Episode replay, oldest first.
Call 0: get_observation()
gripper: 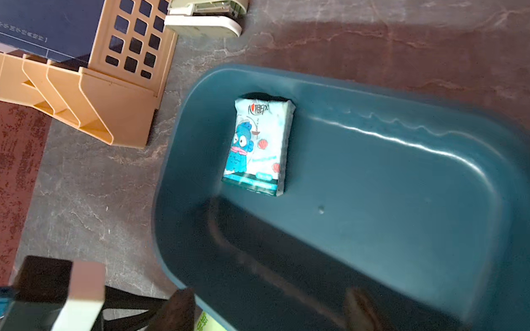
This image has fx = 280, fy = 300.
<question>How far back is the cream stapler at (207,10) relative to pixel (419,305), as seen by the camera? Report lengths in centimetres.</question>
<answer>10 cm.</answer>
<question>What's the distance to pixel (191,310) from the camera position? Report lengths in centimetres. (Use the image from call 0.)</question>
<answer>10 cm.</answer>
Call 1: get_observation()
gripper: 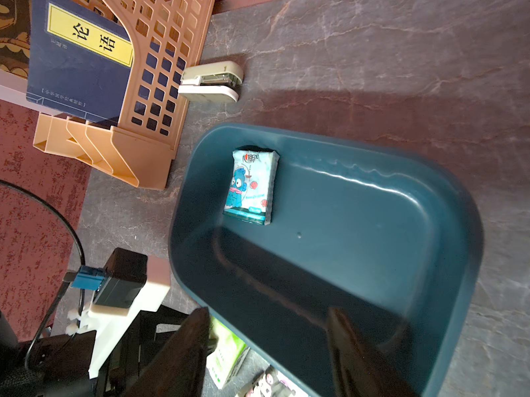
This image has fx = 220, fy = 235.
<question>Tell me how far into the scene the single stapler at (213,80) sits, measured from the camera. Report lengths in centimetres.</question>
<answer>30 cm.</answer>
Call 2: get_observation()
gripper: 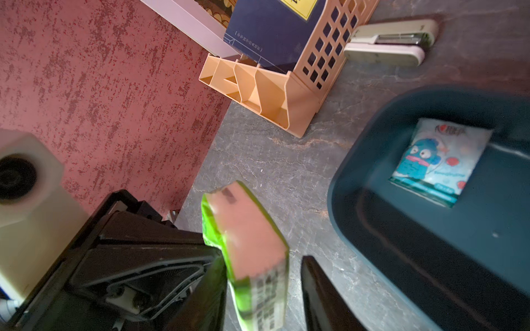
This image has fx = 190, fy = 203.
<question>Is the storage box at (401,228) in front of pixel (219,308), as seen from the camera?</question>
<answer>No.</answer>
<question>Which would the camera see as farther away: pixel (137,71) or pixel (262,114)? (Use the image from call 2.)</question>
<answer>Pixel (137,71).</answer>
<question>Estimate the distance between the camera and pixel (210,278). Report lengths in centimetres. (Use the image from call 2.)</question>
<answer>8 cm.</answer>
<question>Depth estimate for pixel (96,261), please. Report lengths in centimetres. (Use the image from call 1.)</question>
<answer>45 cm.</answer>
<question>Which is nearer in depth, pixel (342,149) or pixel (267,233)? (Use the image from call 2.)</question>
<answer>Pixel (267,233).</answer>
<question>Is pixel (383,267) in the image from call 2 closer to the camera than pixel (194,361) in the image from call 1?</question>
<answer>No.</answer>
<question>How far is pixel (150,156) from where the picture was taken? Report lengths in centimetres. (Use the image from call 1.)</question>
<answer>32 cm.</answer>
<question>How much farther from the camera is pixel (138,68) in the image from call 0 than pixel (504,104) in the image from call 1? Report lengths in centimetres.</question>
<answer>15 cm.</answer>
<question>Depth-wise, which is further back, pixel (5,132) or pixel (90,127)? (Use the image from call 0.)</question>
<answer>Pixel (5,132).</answer>
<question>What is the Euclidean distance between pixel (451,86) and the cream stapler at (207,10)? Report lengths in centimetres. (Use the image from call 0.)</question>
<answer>24 cm.</answer>
